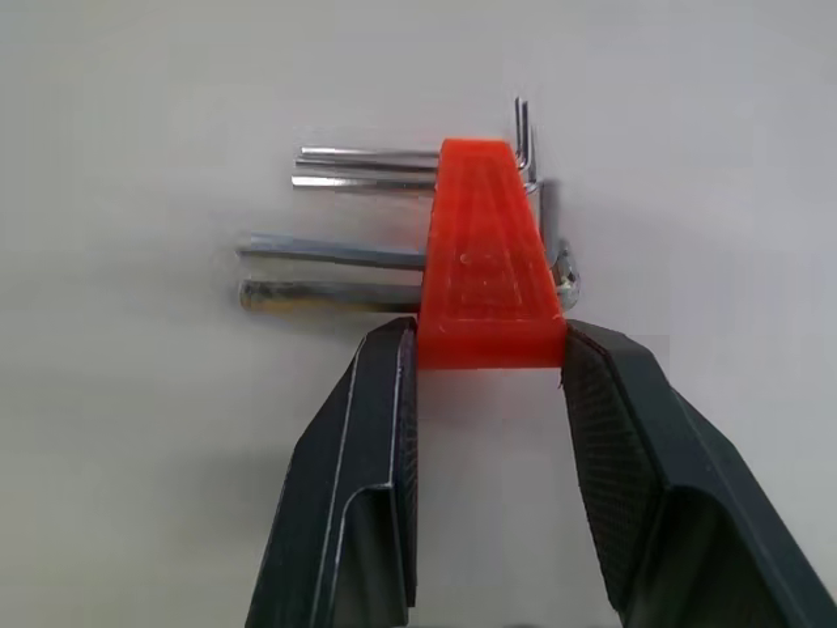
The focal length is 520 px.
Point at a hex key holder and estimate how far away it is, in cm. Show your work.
Position in the image: (489, 254)
Opposite edges: (427, 253), (544, 253)
Apparent size = 544 - 427 = 117 px
Actual size: about 2.2 cm
Depth = focal length * actual size / apparent size = 520 * 2.2 / 117 = 9.8 cm
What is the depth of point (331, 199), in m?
0.12
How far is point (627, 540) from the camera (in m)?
0.06
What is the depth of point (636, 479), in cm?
6.2
